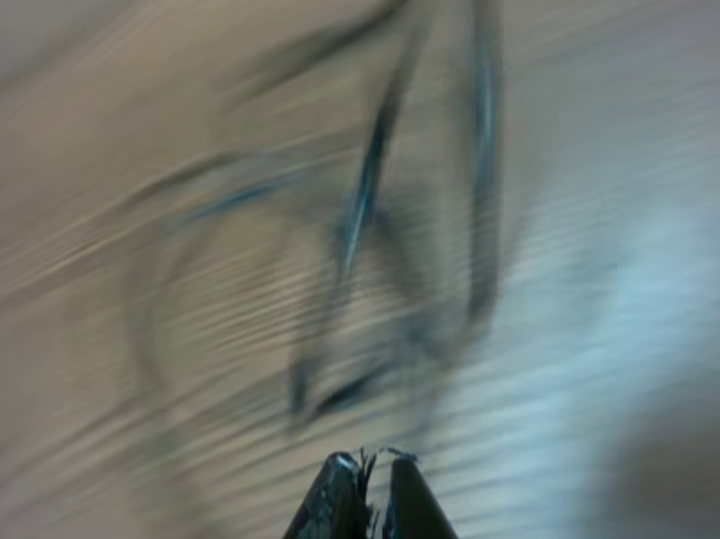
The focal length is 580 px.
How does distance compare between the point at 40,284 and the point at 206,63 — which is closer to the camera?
the point at 206,63

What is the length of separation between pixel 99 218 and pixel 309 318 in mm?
169

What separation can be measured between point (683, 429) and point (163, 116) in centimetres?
30.8

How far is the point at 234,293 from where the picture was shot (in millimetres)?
299

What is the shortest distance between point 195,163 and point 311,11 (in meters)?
0.10

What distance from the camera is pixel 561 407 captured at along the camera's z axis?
21.4 centimetres

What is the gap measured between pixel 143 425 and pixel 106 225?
0.402 feet

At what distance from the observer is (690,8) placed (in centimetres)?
21.3

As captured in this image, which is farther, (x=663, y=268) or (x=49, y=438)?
(x=49, y=438)

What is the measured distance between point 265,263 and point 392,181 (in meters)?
0.08

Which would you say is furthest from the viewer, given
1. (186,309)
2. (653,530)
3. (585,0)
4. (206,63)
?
(206,63)

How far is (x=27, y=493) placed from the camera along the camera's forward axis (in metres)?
0.35

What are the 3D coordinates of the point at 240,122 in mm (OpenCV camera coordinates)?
(-64, -79, 315)

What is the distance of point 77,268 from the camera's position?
0.36 meters

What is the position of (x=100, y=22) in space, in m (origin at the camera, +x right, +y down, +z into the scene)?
(-0.170, -0.163, 0.388)

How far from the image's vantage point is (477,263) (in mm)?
239

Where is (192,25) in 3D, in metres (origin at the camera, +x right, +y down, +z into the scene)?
(-0.098, -0.144, 0.345)

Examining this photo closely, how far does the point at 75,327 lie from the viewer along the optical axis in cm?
35.4

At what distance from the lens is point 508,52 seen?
0.25m

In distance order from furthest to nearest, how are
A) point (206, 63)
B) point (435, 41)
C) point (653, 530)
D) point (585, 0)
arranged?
point (206, 63) → point (435, 41) → point (585, 0) → point (653, 530)

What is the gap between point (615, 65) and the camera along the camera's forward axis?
0.734 feet

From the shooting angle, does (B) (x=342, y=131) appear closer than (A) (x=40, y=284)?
Yes
